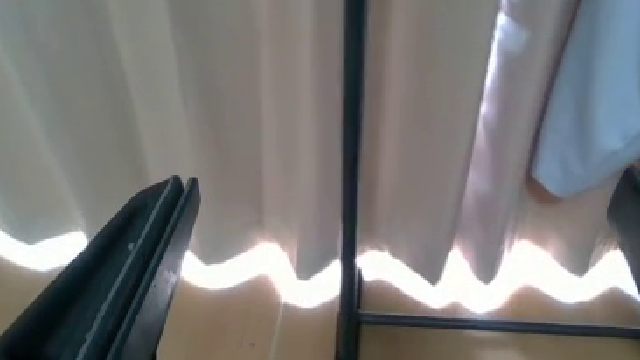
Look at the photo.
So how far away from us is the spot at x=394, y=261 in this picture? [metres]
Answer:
0.997 m
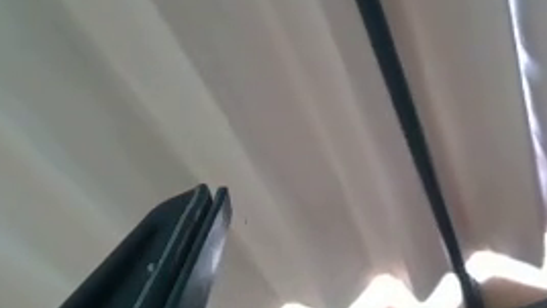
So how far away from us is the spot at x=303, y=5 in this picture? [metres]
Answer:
0.812 m
